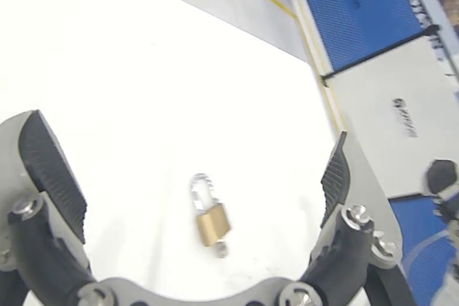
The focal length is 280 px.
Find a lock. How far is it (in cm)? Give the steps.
Position in the image: (213, 223)
Edges: (198, 173), (222, 257)
Apparent span = √((222 − 198)² + (257 − 173)²) = 87 px
Real span ≈ 9.8 cm
Depth = focal length × real span / apparent span = 280 × 9.8 / 87 = 31.5 cm
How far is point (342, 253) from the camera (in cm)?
7.2
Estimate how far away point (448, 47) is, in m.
2.409
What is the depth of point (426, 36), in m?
2.483
